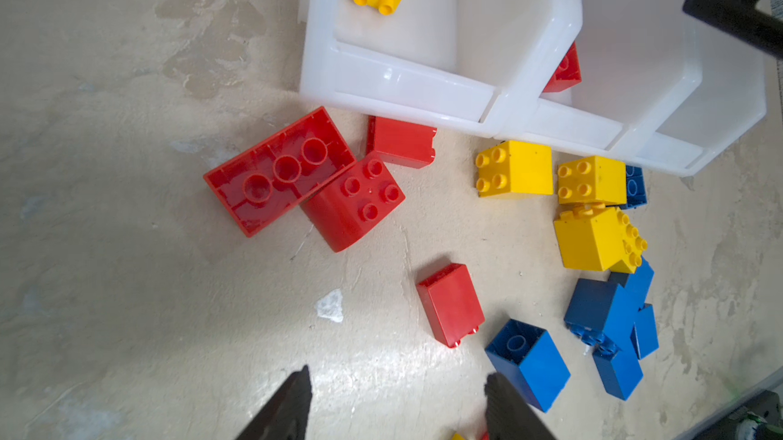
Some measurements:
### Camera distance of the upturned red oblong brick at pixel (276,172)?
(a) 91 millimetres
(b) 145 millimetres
(b) 145 millimetres

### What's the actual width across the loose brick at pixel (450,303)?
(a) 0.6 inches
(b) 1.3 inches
(b) 1.3 inches

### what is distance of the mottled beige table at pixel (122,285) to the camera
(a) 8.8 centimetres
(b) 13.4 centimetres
(b) 13.4 centimetres

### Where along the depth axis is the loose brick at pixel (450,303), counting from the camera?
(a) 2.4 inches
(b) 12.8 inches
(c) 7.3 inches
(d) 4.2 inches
(c) 7.3 inches

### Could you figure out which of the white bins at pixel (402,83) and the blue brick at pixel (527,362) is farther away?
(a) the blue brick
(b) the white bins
(a) the blue brick

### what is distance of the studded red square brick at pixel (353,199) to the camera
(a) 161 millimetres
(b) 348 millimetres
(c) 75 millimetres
(a) 161 millimetres

